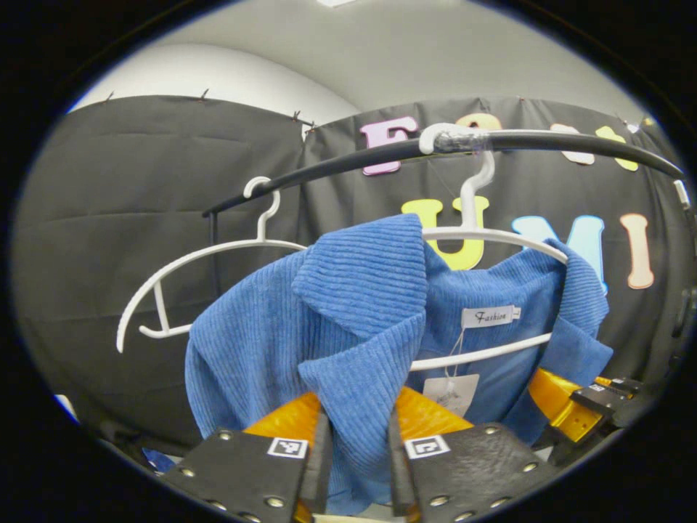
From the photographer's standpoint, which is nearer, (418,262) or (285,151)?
(418,262)

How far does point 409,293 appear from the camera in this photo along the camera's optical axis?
104 mm

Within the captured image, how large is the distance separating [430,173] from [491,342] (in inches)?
35.43

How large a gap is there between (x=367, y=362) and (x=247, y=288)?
0.078m

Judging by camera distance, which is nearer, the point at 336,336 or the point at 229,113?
the point at 336,336

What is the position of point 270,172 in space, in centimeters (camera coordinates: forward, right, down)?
(105.5, -39.9, -51.3)

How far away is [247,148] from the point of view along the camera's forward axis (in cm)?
95.6

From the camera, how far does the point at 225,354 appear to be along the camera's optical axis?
0.117m

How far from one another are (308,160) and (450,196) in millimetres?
809

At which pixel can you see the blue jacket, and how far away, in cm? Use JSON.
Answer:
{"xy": [327, 327], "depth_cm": 11.7}

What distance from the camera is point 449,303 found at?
151 millimetres

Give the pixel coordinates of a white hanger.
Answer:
[486, 236]

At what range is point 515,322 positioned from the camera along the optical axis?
0.151 m

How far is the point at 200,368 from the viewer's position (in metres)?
0.118

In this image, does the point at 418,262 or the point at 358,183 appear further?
the point at 358,183

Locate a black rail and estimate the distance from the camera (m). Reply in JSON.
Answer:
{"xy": [341, 160], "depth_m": 0.206}

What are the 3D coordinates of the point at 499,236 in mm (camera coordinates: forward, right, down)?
(141, 109, -21)

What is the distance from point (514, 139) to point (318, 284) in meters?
0.179

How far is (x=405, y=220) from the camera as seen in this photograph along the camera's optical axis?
0.125 m

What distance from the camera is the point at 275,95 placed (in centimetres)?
124.3

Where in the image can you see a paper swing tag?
(449, 394)

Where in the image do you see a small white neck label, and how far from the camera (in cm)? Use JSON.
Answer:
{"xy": [490, 316], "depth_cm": 14.9}
